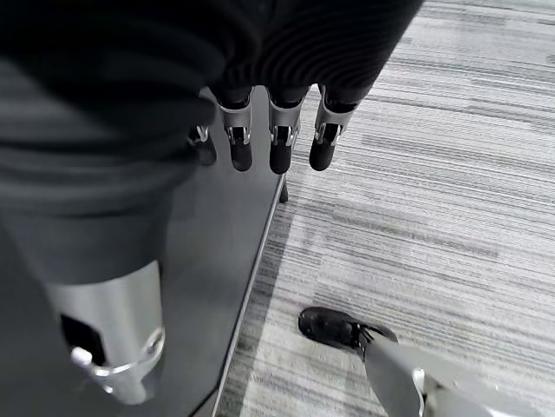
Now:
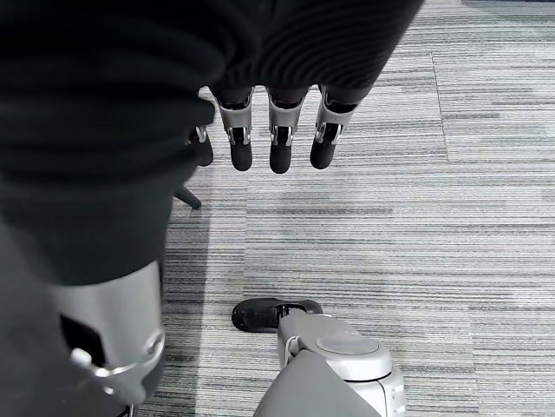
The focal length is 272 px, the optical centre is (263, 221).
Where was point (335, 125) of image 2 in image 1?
on the gripper
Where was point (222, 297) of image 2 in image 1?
[291, 296]
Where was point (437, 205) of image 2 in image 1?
[550, 261]
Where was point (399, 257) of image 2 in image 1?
[495, 307]
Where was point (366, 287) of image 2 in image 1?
[451, 330]
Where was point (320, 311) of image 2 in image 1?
[396, 342]
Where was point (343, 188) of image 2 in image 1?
[446, 217]
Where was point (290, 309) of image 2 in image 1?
[369, 332]
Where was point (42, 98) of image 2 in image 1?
on the gripper
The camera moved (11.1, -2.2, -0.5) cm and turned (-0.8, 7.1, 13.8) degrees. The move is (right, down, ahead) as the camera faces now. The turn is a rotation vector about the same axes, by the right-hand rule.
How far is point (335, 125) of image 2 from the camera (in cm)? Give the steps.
Match in image 1: it moves with the camera, so can't triangulate
Estimated depth: about 14.8 cm
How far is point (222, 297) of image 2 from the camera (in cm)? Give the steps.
Match in image 1: (291, 296)
Lens distortion: small
Corrected for the turn = (291, 296) rotated by (0.8, -7.1, -13.8) degrees = (274, 287)
Shift in x = 274 - 222 = 52 px
Pixels from centre = 274 - 263 = 11 px
Depth = (focal length * move right - pixels from centre * move ahead) / shift = (272 * 11.1 - 11 * (-0.5)) / 52 = (3019.2 - (-5.5)) / 52 = 3024.7 / 52 = 58.2 cm
